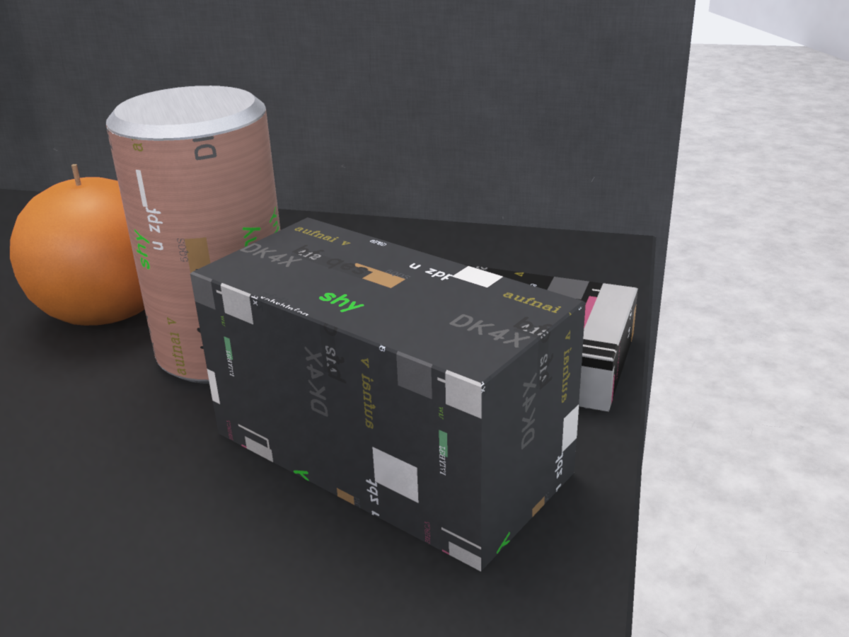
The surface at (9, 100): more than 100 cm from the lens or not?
no
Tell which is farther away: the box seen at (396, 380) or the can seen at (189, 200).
the can
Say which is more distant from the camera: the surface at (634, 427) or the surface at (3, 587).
the surface at (634, 427)
